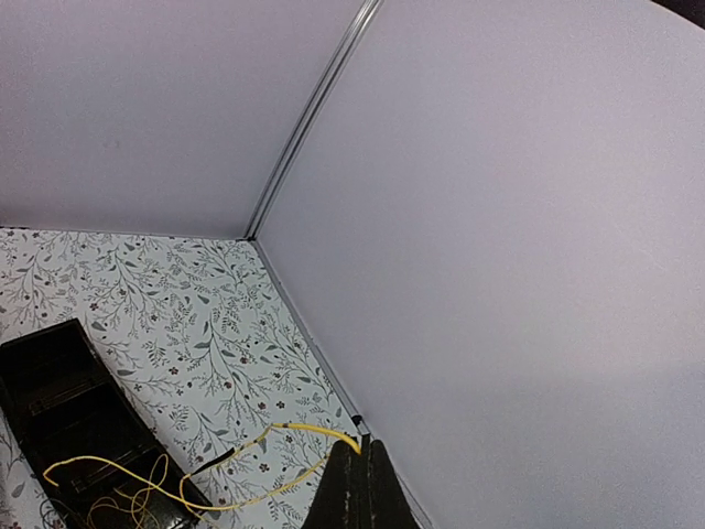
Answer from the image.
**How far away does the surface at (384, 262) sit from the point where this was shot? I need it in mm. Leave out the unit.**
735

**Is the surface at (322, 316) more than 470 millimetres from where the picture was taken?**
Yep

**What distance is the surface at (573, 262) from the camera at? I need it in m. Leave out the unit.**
0.477

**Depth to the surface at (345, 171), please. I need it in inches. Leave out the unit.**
32.5

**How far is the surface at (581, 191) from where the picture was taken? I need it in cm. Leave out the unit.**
46.9

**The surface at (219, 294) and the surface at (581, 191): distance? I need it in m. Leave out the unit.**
0.750

